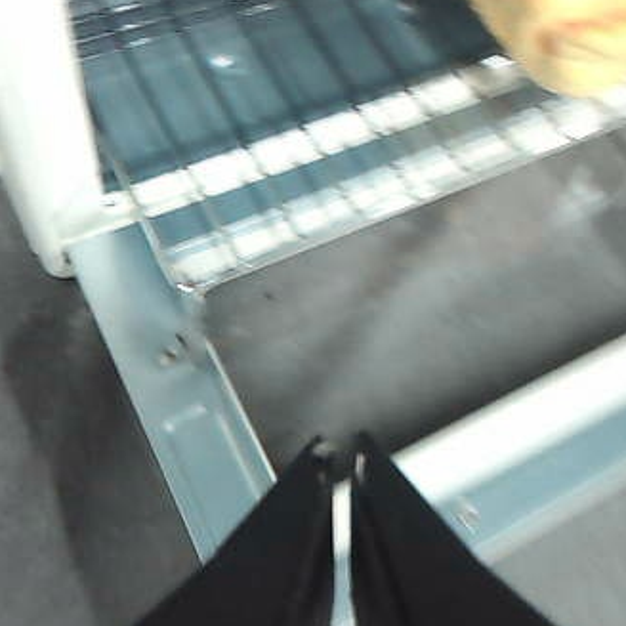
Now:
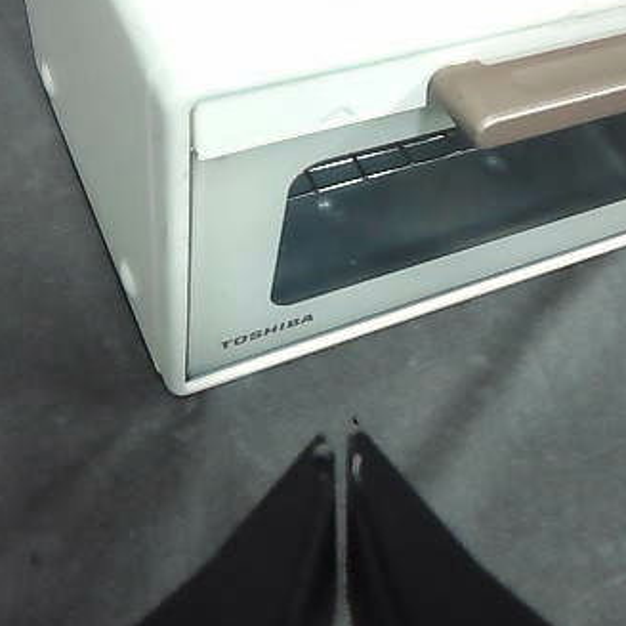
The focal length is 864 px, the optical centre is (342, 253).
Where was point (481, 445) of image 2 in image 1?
[402, 314]
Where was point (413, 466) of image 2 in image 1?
[328, 340]
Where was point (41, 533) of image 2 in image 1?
out of view
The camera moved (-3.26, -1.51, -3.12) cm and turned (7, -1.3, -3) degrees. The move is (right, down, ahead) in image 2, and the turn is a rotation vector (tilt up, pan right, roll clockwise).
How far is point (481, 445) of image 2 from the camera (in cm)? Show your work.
Same point in image 1: (402, 314)
Lens distortion: small
With the camera's turn undone = (402, 314) rotated by (-7, 1.3, 3) degrees = (417, 425)
Parallax in x = 417 - 481 = -64 px
Pixels from centre = 417 - 342 = 75 px
Depth = (focal length * move right - pixels from centre * move ahead) / parallax = (864 * (-3.26) - 75 * (-3.12)) / (-64) = (-2816.64 - (-234)) / (-64) = -2582.64 / (-64) = 40.4 cm
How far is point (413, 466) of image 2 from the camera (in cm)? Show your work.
Same point in image 1: (328, 340)
Lens distortion: small
With the camera's turn undone = (328, 340) rotated by (-7, 1.3, 3) degrees = (340, 448)
Parallax in x = 340 - 413 = -73 px
Pixels from centre = 340 - 342 = -2 px
Depth = (focal length * move right - pixels from centre * move ahead) / parallax = (864 * (-3.26) - (-2) * (-3.12)) / (-73) = (-2816.64 - 6.24) / (-73) = -2822.88 / (-73) = 38.7 cm
